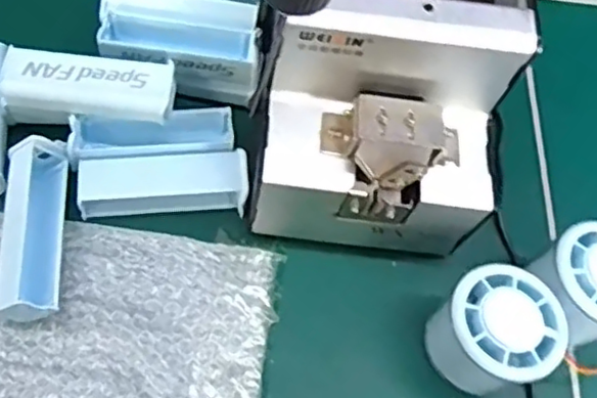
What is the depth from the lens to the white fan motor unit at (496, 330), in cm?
35.9
